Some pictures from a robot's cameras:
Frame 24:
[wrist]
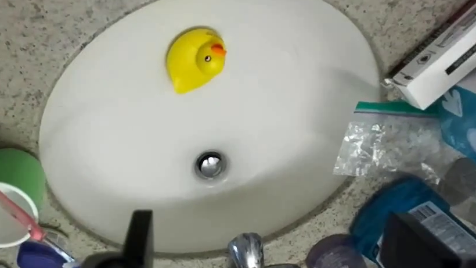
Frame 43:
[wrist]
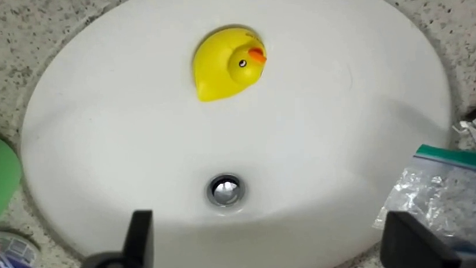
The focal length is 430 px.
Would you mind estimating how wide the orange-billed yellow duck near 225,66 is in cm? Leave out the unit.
6.6
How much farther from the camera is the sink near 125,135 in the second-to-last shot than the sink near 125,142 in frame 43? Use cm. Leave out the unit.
9.2
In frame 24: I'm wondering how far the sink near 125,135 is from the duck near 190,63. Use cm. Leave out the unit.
11.6
